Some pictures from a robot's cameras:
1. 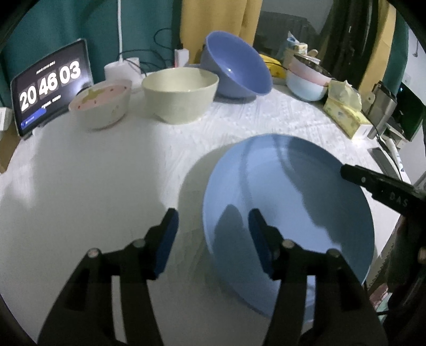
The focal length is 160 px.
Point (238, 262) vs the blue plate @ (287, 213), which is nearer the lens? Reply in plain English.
It's point (238, 262).
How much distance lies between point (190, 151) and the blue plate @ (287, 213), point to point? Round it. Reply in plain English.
The distance is about 6 inches.
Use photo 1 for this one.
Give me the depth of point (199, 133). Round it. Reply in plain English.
It's roughly 9 inches from the lens.
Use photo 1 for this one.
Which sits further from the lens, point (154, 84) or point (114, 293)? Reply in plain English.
Point (154, 84) is deeper.
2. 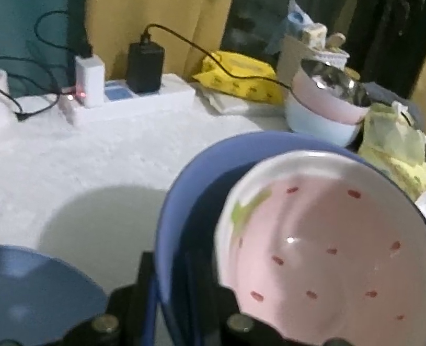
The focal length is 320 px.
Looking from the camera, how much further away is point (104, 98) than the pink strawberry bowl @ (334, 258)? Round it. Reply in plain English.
Just about 9 inches.
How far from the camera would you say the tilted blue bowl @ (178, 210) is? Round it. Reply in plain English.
About 5 inches from the camera.
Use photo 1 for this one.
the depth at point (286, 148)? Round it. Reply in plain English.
Somewhere near 7 inches.
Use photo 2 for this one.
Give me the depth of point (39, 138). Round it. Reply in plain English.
Point (39, 138) sits about 14 inches away.
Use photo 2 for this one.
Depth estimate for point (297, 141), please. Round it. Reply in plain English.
I'd estimate 7 inches.
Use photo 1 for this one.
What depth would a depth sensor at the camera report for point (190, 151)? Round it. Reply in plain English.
Close to 8 inches.
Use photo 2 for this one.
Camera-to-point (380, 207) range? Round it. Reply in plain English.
Roughly 6 inches.
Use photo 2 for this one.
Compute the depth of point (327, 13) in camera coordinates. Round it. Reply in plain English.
48 inches.
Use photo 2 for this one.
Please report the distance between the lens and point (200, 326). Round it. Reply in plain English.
It's 3 inches away.
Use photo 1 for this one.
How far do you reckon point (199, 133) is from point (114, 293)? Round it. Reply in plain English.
Looks like 9 inches.
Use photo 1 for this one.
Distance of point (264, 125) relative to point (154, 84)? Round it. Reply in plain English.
Roughly 8 inches.
